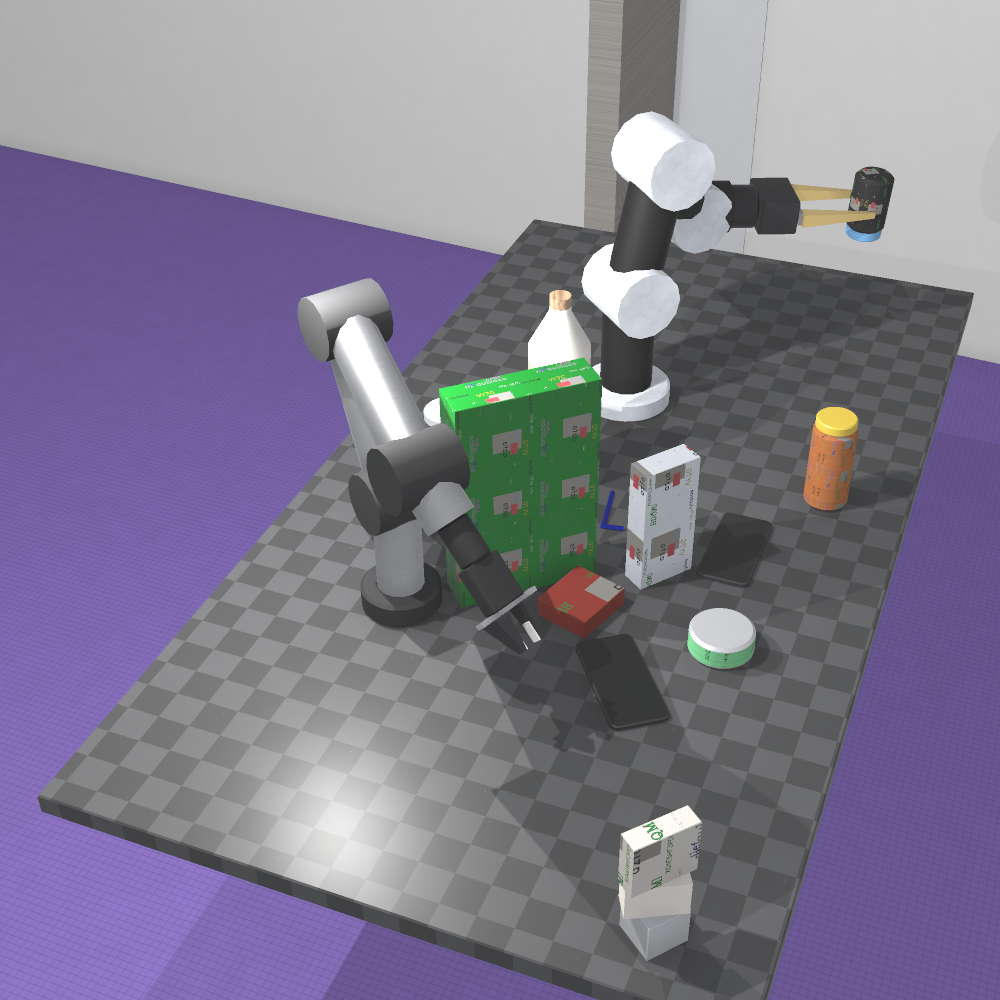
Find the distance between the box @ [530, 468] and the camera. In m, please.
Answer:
It's 1.85 m away.
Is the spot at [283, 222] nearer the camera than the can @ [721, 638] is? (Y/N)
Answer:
N
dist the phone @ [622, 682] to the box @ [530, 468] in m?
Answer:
The distance is about 0.29 m.
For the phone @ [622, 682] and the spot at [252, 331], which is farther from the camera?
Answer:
The spot at [252, 331] is more distant.
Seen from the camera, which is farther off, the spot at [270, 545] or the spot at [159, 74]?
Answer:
The spot at [159, 74].
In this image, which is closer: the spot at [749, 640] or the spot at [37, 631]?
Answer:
The spot at [749, 640] is in front.
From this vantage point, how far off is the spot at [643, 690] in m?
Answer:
It's about 1.81 m away.
